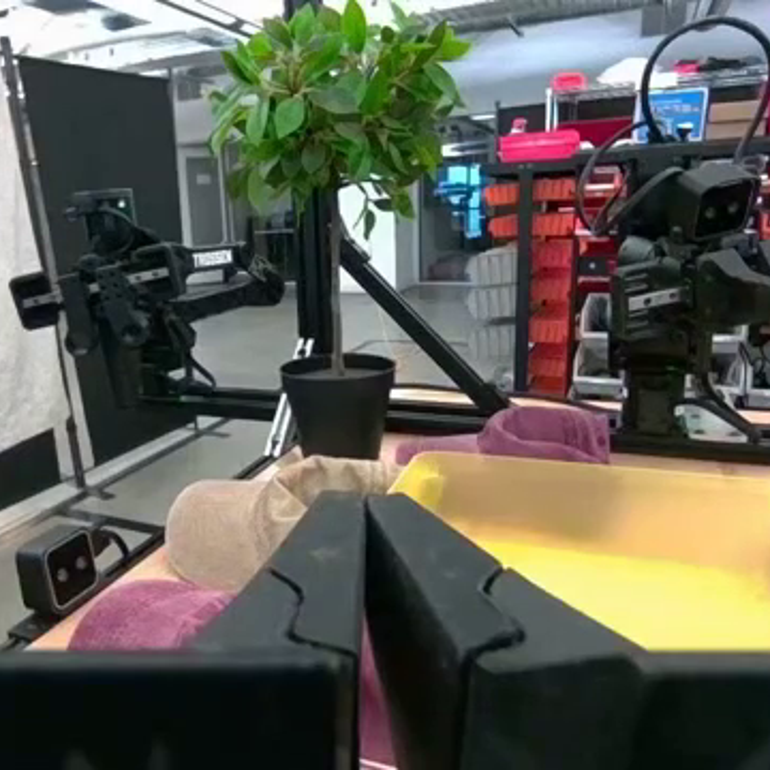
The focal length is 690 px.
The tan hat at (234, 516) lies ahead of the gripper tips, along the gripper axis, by 34 centimeters.
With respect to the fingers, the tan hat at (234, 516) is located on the left.
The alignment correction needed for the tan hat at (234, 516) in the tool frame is 5 centimeters left and 21 centimeters down.
